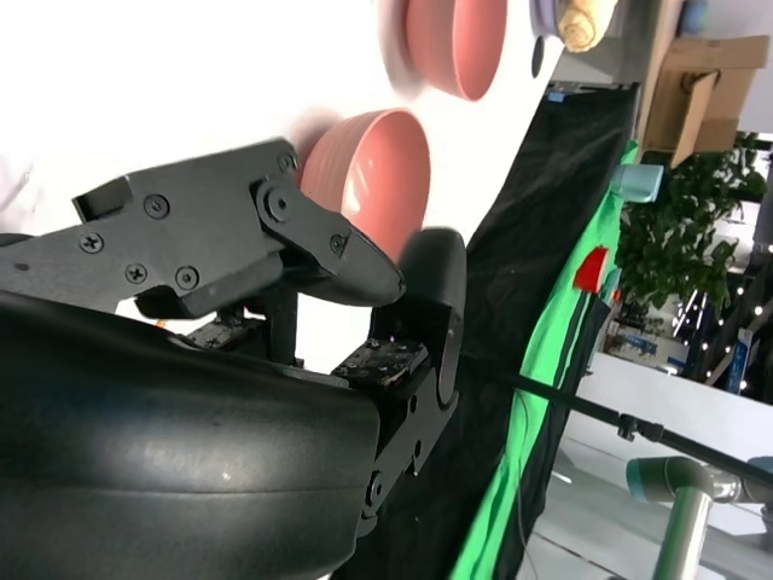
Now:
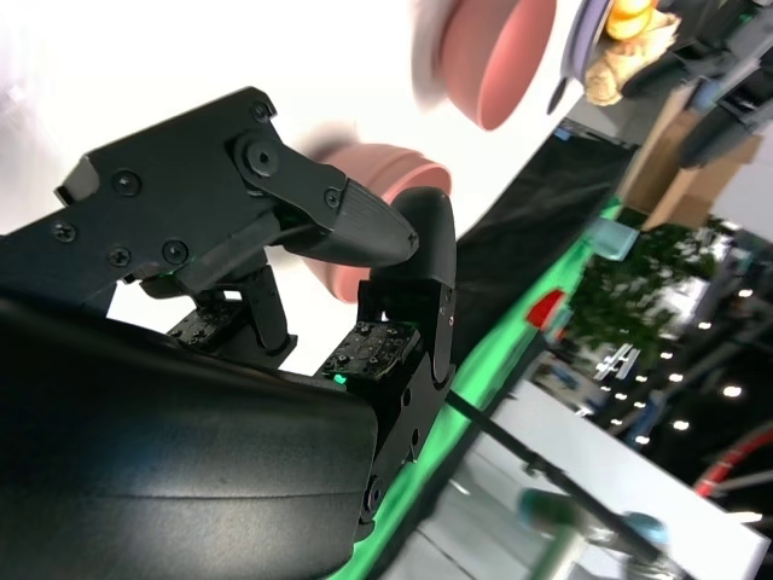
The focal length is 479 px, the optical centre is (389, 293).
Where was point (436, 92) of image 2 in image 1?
[414, 81]
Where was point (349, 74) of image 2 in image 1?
[326, 84]
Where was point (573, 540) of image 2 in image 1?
[698, 502]
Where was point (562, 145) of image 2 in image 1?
[559, 108]
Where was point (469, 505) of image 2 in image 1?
[579, 494]
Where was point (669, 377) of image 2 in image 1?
[754, 312]
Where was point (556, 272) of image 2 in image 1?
[592, 230]
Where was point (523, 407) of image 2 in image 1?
[602, 378]
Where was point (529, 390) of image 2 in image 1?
[605, 361]
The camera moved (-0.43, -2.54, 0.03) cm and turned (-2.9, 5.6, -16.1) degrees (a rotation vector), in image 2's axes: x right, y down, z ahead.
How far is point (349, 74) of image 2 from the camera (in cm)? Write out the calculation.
Same point in image 1: (326, 84)
Lens distortion: small
Without the rotation = (326, 84) rotated by (2.9, -5.6, 16.1) degrees = (343, 36)
Parallax in y = 36 - 74 = -38 px
Pixels from centre = 36 - 293 = -257 px
Depth = (focal length * move down - pixels from centre * move ahead) / parallax = (479 * (-2.54) - (-257) * 0.03) / (-38) = (-1216.66 - (-7.71)) / (-38) = -1208.95 / (-38) = 31.8 cm
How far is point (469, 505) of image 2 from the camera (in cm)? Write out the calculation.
Same point in image 1: (579, 494)
Lens distortion: small
Without the rotation = (579, 494) rotated by (2.9, -5.6, 16.1) degrees = (468, 497)
Parallax in y = 497 - 505 = -8 px, too small to triangulate
Depth ~ 160.8 cm
